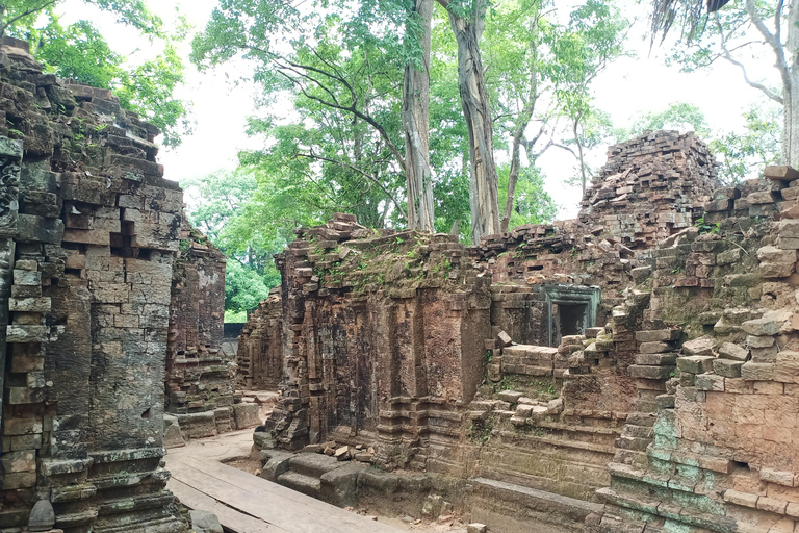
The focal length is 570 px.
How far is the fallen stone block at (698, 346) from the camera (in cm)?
553.5
